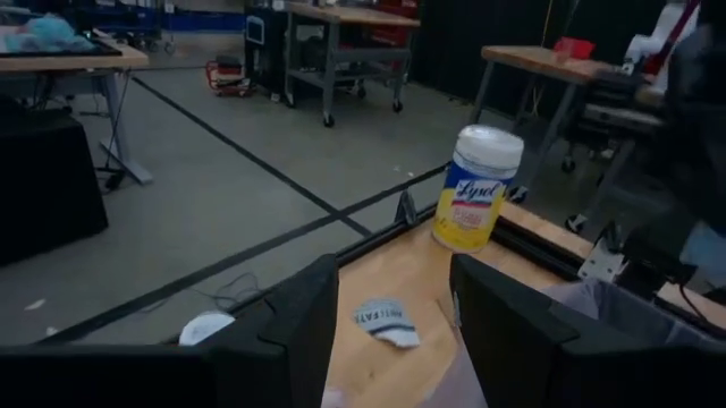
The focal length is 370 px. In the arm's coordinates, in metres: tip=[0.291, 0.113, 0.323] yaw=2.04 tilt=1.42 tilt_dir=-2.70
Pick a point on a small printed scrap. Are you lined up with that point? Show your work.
Small printed scrap: at (381, 319)
Where the gripper would land if lowered straight down: below the picture
Offset right in the picture ≈ 0.073 m
Offset up in the picture ≈ 0.293 m
Picture right, in the arm's axes = (cos(yaw), sin(yaw)) = (cos(2.04), sin(2.04)) = (-0.452, 0.892)
Picture up, in the arm's axes = (-sin(yaw), cos(yaw)) = (-0.892, -0.452)
Move = offset right × picture right + offset up × picture up = 0.073 × (-0.452, 0.892) + 0.293 × (-0.892, -0.452) = (-0.294, -0.067) m
Target = tip + move = (0.291, 0.113) + (-0.294, -0.067) = (-0.003, 0.046) m
Distance to move = √((-0.294)² + (-0.067)²) = 0.302 m
Lined up (within 0.02 m)? 0.302 ≥ 0.02, so no
